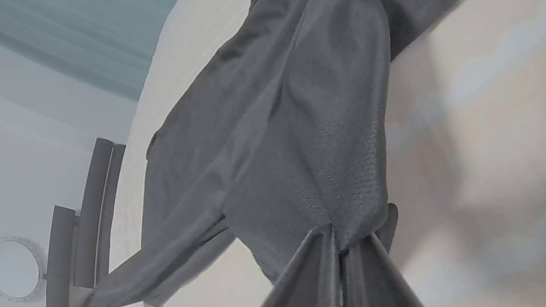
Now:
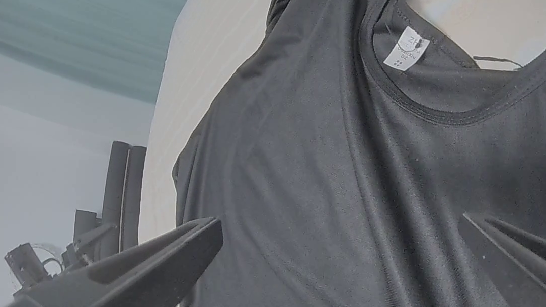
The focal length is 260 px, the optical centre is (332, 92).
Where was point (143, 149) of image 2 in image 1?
[123, 147]
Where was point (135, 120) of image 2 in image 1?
[119, 117]
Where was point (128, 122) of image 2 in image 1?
[112, 119]
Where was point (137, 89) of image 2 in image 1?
[125, 86]
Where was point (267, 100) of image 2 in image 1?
[244, 80]
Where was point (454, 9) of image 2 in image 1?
out of view
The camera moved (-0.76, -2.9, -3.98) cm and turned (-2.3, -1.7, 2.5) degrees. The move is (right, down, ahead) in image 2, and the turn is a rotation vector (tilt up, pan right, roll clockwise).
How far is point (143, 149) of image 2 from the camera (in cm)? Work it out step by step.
Same point in image 1: (123, 147)
Lens distortion: too large to triangulate
Depth by eye ~ 199.0 cm
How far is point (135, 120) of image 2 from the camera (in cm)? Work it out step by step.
Same point in image 1: (119, 117)
Lens distortion: too large to triangulate
Depth by eye ~ 210.5 cm
